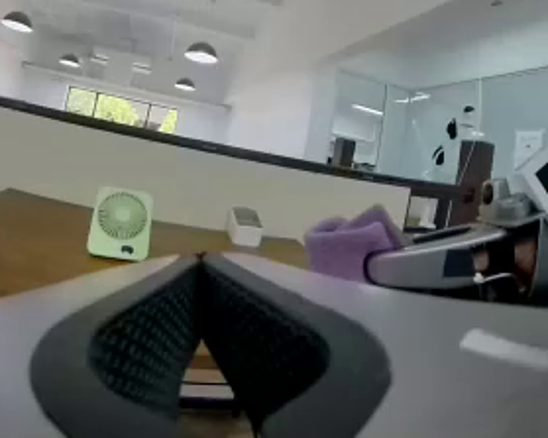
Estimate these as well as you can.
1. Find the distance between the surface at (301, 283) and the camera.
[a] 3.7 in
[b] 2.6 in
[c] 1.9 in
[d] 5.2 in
[a]
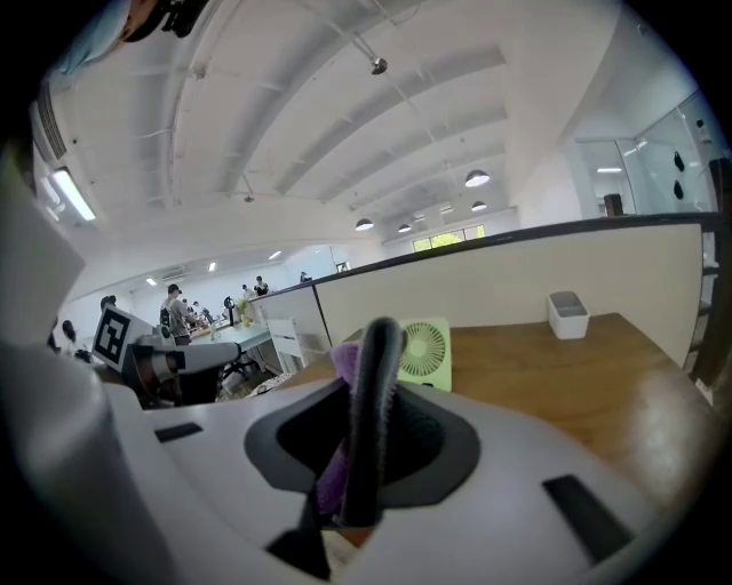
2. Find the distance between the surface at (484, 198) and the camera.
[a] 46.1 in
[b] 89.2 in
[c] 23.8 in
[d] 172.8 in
[d]
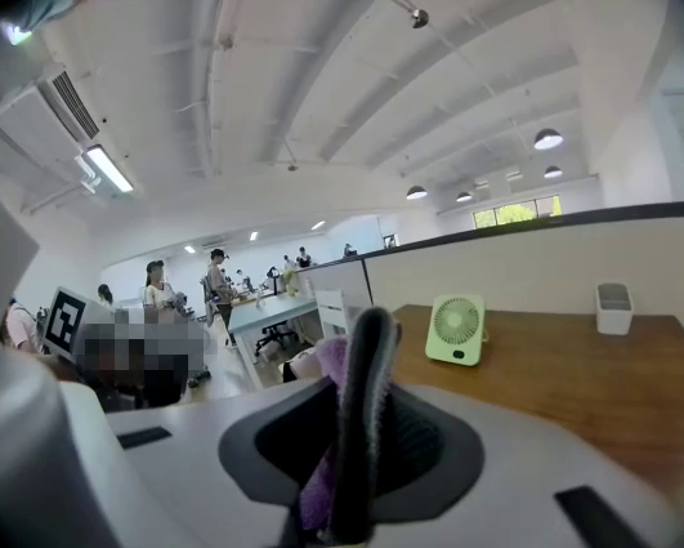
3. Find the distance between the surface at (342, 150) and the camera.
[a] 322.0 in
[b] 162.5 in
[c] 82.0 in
[b]
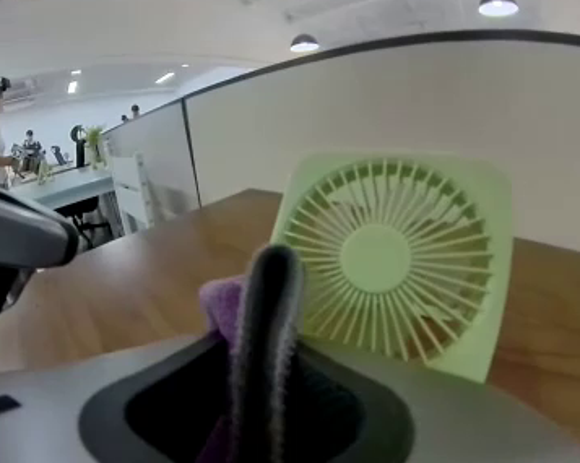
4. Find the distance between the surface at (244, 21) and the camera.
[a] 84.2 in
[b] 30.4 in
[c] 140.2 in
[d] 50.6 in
[c]
